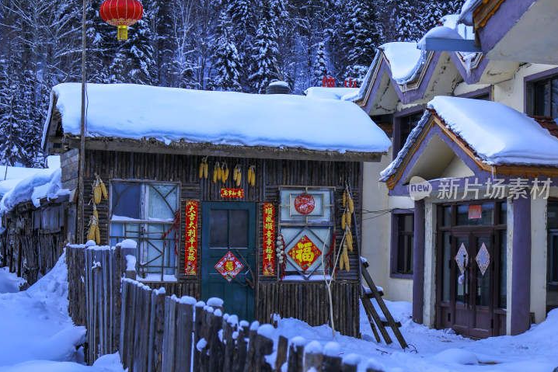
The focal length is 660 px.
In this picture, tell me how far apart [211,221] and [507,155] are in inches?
223

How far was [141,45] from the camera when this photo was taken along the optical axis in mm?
41516

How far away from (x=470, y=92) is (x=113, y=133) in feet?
34.8

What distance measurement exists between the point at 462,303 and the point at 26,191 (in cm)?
1106

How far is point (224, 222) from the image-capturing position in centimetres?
1192

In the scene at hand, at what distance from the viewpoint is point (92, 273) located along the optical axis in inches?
302

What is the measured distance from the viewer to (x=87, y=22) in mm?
41414

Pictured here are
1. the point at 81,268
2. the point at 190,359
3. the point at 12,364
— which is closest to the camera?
the point at 190,359

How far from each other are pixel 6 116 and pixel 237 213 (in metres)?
43.7

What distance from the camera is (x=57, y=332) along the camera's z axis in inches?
314

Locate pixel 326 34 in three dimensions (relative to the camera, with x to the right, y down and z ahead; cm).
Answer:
(425, -1372, 5970)

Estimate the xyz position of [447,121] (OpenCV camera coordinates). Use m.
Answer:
(3.60, -1.38, 14.12)

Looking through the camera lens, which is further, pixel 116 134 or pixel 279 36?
pixel 279 36

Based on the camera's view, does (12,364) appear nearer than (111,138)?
Yes

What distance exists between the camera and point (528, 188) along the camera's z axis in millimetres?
13678

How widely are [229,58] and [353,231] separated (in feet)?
109

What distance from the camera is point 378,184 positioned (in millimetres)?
21827

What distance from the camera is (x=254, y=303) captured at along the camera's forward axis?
39.2ft

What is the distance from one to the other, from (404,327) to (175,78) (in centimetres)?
3835

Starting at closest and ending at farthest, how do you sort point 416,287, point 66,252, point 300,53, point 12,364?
1. point 12,364
2. point 66,252
3. point 416,287
4. point 300,53

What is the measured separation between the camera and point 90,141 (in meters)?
10.6

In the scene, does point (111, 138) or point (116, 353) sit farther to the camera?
point (111, 138)

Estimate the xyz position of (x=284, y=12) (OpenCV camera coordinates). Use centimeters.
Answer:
(48, -1435, 5456)
